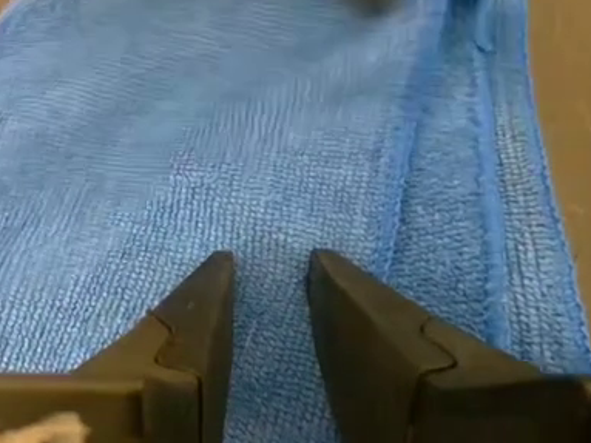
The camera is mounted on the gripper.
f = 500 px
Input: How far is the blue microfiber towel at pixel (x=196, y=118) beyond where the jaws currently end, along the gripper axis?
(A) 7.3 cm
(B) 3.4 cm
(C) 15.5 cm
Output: (B)
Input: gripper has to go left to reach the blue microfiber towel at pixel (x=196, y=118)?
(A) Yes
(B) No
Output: (A)
